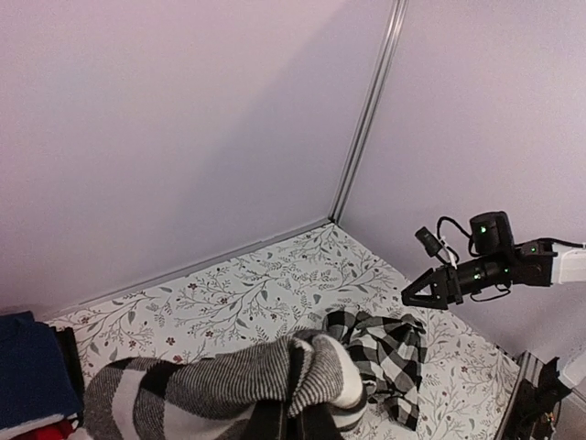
Measure the spot at pixel (349, 33) to the spot at pixel (364, 175), straight line. [cm] 42.4
How far into the scene is the spot at pixel (364, 175), counting from the camera? [cm] 92.0
From this vantage point, how far off is the spot at pixel (349, 33)? [cm] 63.9
